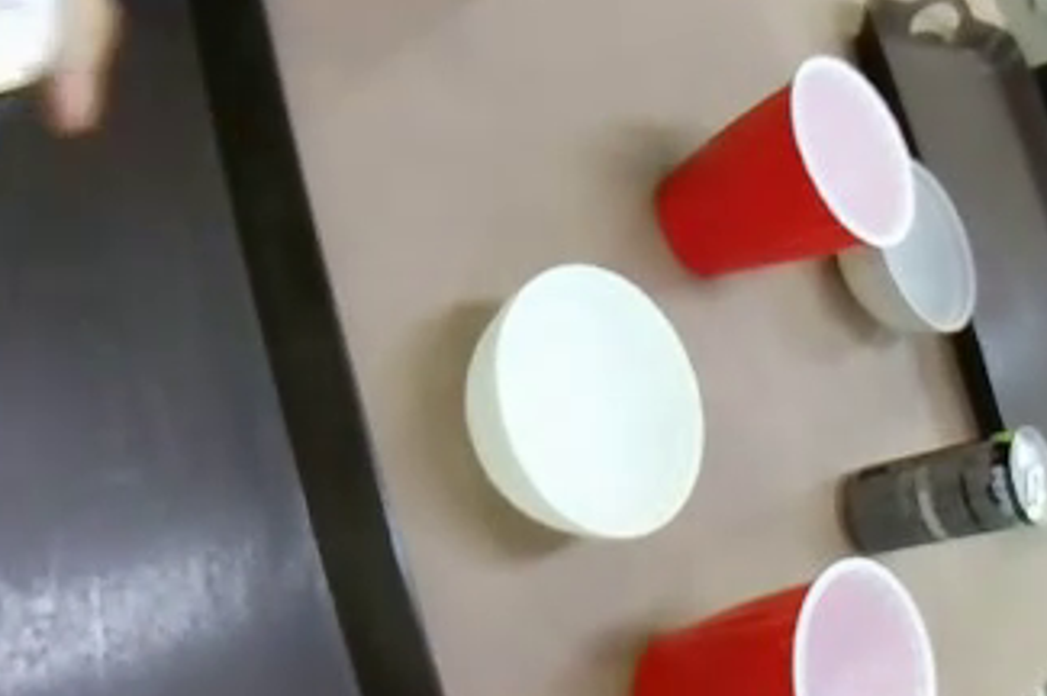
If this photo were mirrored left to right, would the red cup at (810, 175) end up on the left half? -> Yes
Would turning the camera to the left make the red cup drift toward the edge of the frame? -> Yes
